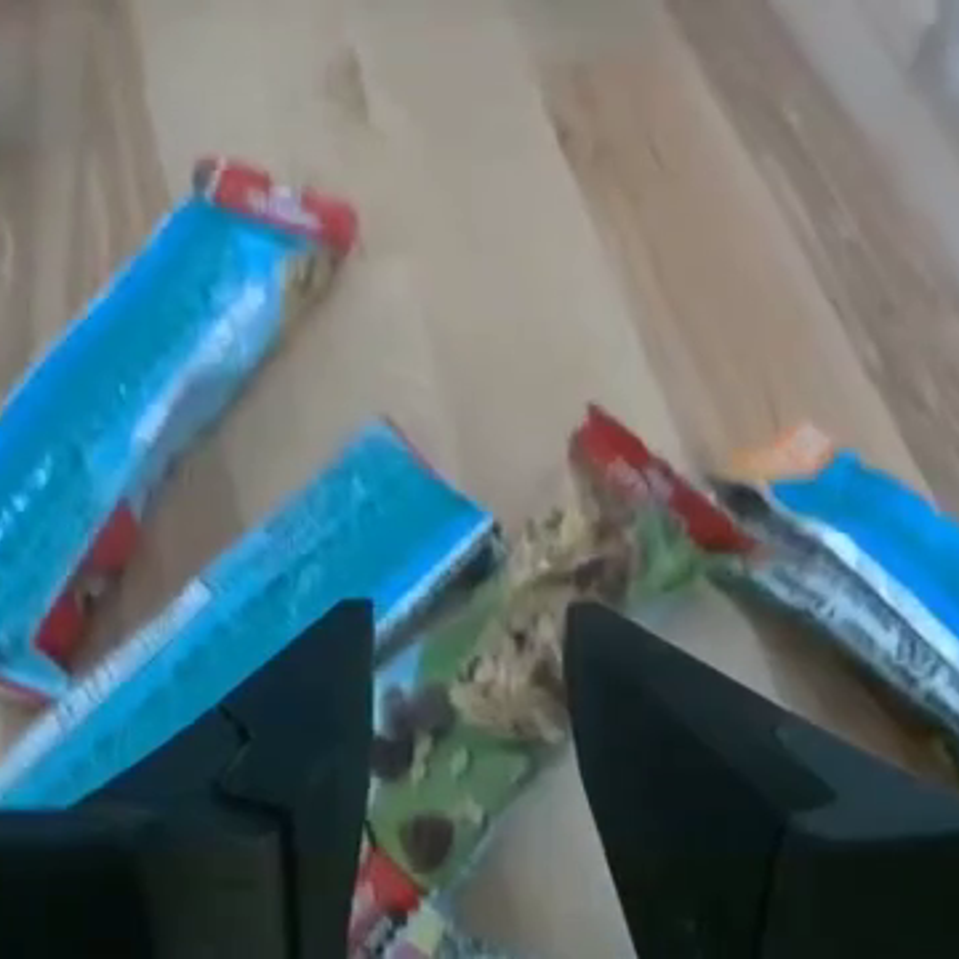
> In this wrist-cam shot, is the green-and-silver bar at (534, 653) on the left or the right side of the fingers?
right
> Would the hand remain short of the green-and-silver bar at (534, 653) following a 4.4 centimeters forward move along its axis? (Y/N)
N
